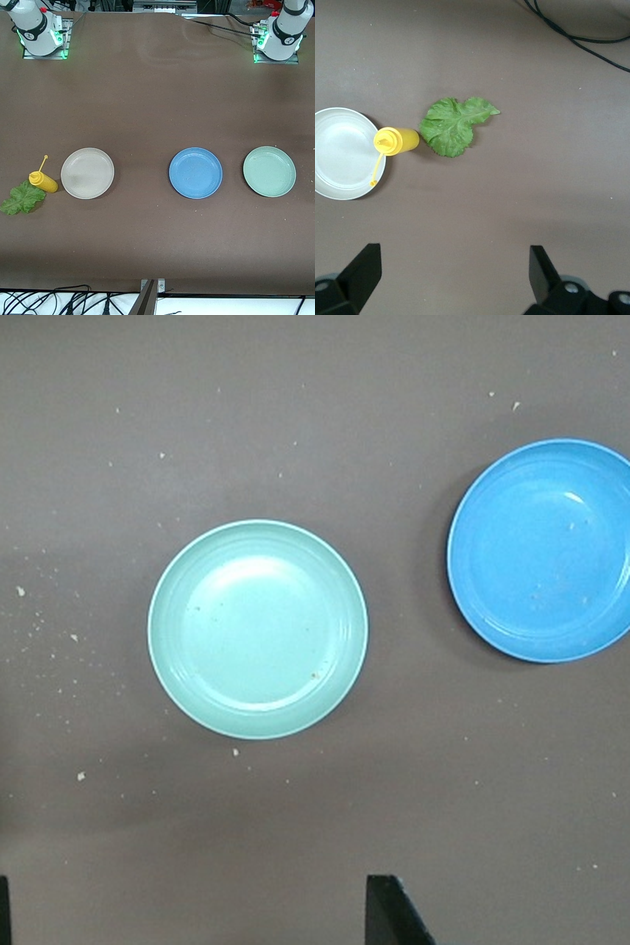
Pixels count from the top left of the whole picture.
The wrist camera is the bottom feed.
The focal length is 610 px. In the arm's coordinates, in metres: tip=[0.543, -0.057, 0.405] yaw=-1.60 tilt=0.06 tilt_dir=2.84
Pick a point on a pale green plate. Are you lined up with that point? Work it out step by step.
Pale green plate: pixel (257, 630)
Going straight down, the gripper lands at: (224, 664)
Offset right in the picture ≈ 0.031 m
Offset up in the picture ≈ 0.031 m
Picture right, in the arm's axes = (cos(yaw), sin(yaw)) = (cos(-1.60), sin(-1.60)) = (-0.029, -1.000)
Picture up, in the arm's axes = (-sin(yaw), cos(yaw)) = (1.000, -0.029)
Move = offset right × picture right + offset up × picture up = 0.031 × (-0.029, -1.000) + 0.031 × (1.000, -0.029) = (0.030, -0.032) m
New position = tip + move = (0.543, -0.057) + (0.030, -0.032) = (0.573, -0.089) m
Distance to move = √(0.030² + (-0.032)²) = 0.044 m
Lined up (within 0.02 m)? 0.044 ≥ 0.02, so no
